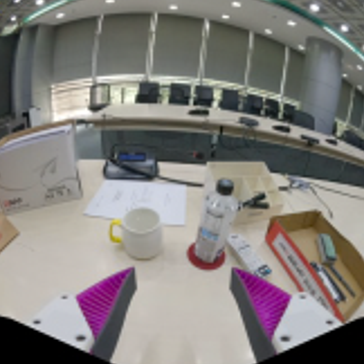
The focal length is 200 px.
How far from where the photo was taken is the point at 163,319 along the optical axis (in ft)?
0.94

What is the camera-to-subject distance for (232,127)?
1759 mm

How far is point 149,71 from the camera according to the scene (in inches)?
169.79

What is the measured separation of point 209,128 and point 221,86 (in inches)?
150.46

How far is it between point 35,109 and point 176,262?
433.5cm

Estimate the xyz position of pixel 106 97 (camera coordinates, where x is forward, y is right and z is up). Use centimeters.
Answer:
(420.5, -181.8, 207.1)

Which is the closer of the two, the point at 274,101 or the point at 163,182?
the point at 163,182

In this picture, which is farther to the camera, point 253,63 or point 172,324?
point 253,63

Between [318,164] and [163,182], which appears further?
[318,164]

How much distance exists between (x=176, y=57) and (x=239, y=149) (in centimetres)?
356.8

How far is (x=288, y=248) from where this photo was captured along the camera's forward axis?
40.0cm

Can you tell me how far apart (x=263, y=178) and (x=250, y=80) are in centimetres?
537.4

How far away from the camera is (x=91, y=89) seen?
3957 mm

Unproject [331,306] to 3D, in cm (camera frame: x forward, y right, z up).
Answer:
(24.1, 30.6, -24.6)

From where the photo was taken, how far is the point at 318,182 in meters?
0.86

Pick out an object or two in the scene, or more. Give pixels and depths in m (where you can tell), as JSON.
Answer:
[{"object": "pale table", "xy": [158, 295], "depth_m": 0.332}, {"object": "white mug", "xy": [137, 232], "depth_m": 0.365}, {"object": "white box", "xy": [36, 167], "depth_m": 0.452}, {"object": "open cardboard box", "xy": [315, 259], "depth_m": 0.421}, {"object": "red coaster", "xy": [208, 266], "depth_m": 0.402}, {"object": "clear water bottle", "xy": [214, 221]}]

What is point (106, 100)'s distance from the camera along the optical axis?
4240 mm

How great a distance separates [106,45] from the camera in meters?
3.71
